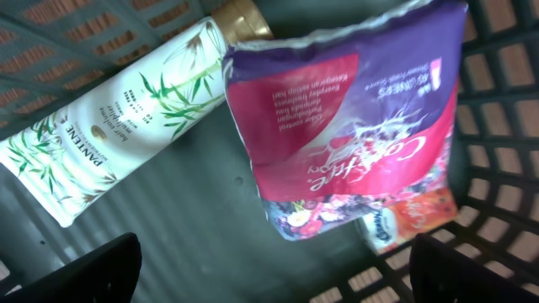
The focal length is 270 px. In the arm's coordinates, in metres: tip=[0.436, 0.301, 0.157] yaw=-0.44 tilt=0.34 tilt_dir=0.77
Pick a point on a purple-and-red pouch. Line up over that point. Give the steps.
Purple-and-red pouch: at (341, 93)
Where the gripper would land: (254, 188)
Gap right in the picture ≈ 0.045 m
Gap up in the picture ≈ 0.058 m
Picture right, in the arm's axes = (cos(yaw), sin(yaw)) = (cos(-0.44), sin(-0.44)) = (0.905, -0.426)
Picture up, in the arm's axes = (-sin(yaw), cos(yaw)) = (0.426, 0.905)
Move = gap right × picture right + gap up × picture up = 0.045 × (0.905, -0.426) + 0.058 × (0.426, 0.905) = (0.065, 0.033) m
Target = tip + move = (0.436, 0.301) + (0.065, 0.033) = (0.501, 0.334) m
Length of the move = √(0.065² + 0.033²) = 0.073 m
Lined up to begin with (within 0.02 m)? 0.073 ≥ 0.02, so no
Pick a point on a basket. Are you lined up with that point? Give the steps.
Basket: at (217, 257)
Where the gripper would land: (254, 188)
Gap right in the picture ≈ -0.029 m
Gap up in the picture ≈ -0.079 m
Picture right, in the arm's axes = (cos(yaw), sin(yaw)) = (cos(-0.44), sin(-0.44)) = (0.905, -0.426)
Picture up, in the arm's axes = (-sin(yaw), cos(yaw)) = (0.426, 0.905)
Move = gap right × picture right + gap up × picture up = -0.029 × (0.905, -0.426) + (-0.079) × (0.426, 0.905) = (-0.060, -0.059) m
Target = tip + move = (0.436, 0.301) + (-0.060, -0.059) = (0.376, 0.242) m
Length of the move = √((-0.060)² + (-0.059)²) = 0.084 m
Lined up (within 0.02 m)? 0.084 ≥ 0.02, so no
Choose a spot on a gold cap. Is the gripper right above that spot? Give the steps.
Gold cap: at (238, 18)
Where the gripper would land: (254, 188)
Gap right in the picture ≈ -0.009 m
Gap up in the picture ≈ 0.112 m
Picture right, in the arm's axes = (cos(yaw), sin(yaw)) = (cos(-0.44), sin(-0.44)) = (0.905, -0.426)
Picture up, in the arm's axes = (-sin(yaw), cos(yaw)) = (0.426, 0.905)
Move = gap right × picture right + gap up × picture up = -0.009 × (0.905, -0.426) + 0.112 × (0.426, 0.905) = (0.040, 0.105) m
Target = tip + move = (0.436, 0.301) + (0.040, 0.105) = (0.476, 0.406) m
Length of the move = √(0.040² + 0.105²) = 0.112 m
Lined up (within 0.02 m)? 0.112 ≥ 0.02, so no
